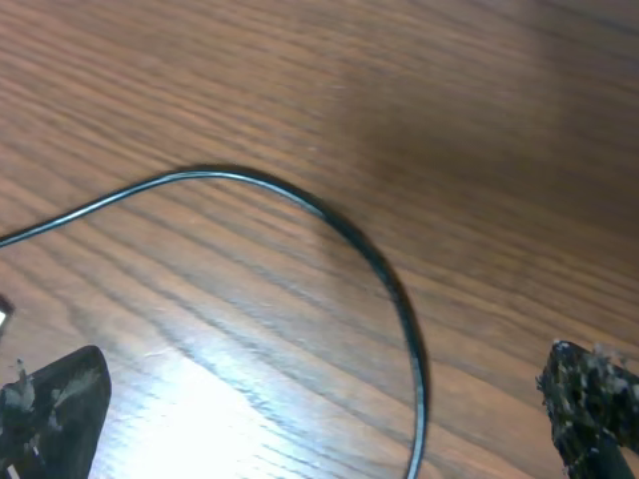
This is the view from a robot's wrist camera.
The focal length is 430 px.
Looking through the camera, the point at (437,232) is about 182 mm away.
Measured from the camera, the point at (121,261) is 196 mm away.
Along the camera's viewing axis, the point at (104,225) is 198 mm out.
